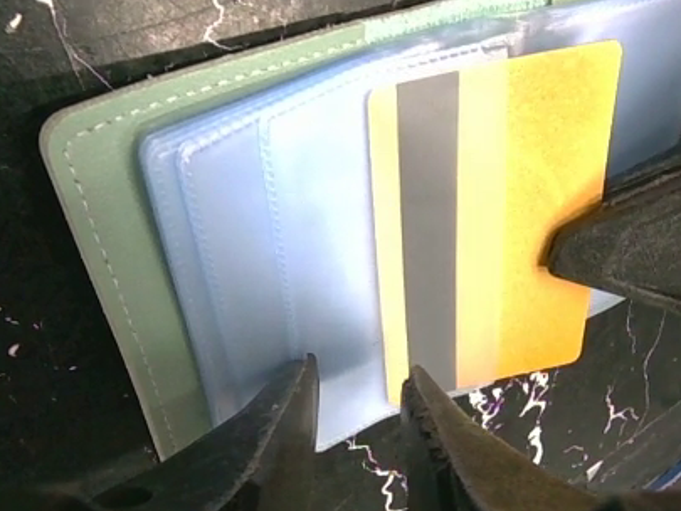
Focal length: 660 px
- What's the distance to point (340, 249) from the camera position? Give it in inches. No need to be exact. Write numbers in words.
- five inches
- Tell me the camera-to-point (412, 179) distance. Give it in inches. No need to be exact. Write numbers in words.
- five inches
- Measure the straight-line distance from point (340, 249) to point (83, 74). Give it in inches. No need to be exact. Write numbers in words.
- two inches
